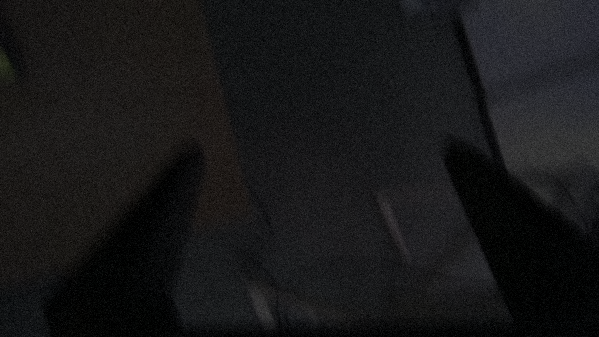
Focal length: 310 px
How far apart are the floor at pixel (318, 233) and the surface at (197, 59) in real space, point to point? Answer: about 101.9 cm
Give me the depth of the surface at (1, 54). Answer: about 18.5 cm
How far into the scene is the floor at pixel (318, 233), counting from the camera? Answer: about 120.8 cm
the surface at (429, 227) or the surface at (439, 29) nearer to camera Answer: the surface at (429, 227)
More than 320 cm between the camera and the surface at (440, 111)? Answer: no
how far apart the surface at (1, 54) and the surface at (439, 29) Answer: about 240.6 cm
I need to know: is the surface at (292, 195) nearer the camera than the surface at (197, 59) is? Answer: no
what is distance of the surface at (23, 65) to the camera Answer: about 19.9 cm
